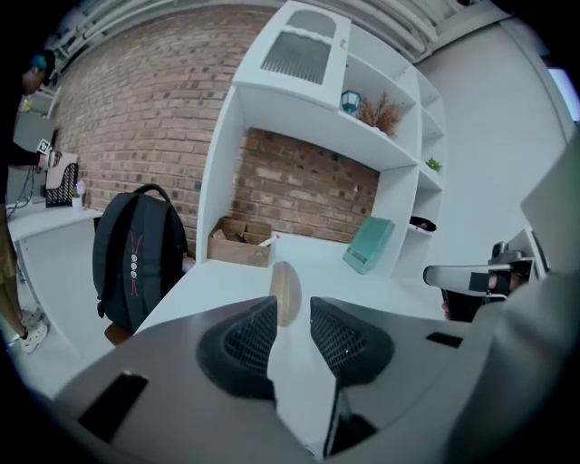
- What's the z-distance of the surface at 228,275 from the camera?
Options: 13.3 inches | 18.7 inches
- 13.3 inches
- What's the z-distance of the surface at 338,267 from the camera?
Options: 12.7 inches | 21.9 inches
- 21.9 inches
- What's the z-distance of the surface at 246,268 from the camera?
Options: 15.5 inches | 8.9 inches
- 15.5 inches
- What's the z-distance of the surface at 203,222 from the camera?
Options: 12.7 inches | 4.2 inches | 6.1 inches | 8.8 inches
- 12.7 inches
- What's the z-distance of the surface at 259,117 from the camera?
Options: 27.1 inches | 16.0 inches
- 16.0 inches
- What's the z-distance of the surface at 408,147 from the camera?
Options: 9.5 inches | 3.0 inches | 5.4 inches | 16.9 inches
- 16.9 inches
